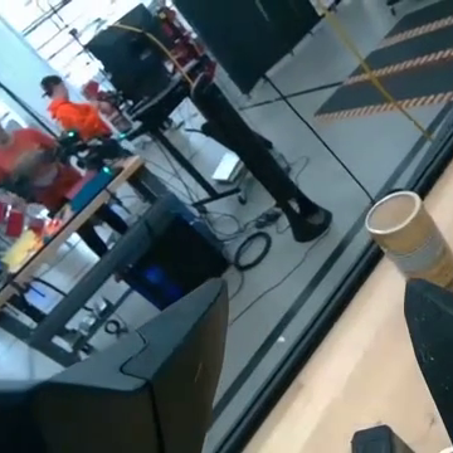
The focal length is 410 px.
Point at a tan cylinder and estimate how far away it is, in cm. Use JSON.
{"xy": [400, 224], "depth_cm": 40.1}
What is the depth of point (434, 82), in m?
2.580
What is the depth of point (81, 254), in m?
2.913
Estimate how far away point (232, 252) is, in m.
2.680
